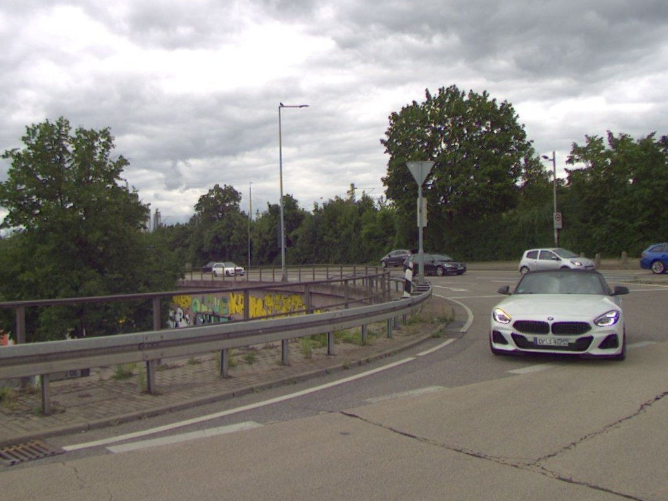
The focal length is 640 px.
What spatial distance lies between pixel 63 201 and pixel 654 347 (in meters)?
24.9

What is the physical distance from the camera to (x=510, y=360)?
33.0 feet

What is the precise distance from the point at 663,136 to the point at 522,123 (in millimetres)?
13295

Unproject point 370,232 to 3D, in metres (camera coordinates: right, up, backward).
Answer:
(3.75, 1.91, -71.92)

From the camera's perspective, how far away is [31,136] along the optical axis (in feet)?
87.6

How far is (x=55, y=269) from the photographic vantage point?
88.1ft

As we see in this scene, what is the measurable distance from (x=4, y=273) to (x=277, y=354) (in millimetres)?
20284

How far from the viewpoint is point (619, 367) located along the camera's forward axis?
940 centimetres

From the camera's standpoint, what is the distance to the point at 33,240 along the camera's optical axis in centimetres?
2734

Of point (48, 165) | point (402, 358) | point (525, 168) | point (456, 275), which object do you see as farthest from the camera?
point (525, 168)

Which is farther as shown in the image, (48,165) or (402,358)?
(48,165)

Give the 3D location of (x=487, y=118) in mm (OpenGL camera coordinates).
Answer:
(13144, 11218, -60101)

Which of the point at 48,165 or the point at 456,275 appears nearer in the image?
the point at 48,165

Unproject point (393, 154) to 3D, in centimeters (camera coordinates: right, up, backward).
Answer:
(549, 898, -6477)

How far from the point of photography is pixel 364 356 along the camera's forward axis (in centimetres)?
1005

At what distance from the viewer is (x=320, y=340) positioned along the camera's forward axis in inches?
449

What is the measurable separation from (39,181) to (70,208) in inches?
131

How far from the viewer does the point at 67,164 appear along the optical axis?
29.1 meters

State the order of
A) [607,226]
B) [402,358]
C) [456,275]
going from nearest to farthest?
[402,358]
[456,275]
[607,226]

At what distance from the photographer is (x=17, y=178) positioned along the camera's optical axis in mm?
26606

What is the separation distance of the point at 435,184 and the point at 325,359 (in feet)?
171

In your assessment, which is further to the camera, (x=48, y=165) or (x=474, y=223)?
(x=474, y=223)

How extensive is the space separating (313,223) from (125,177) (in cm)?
5236
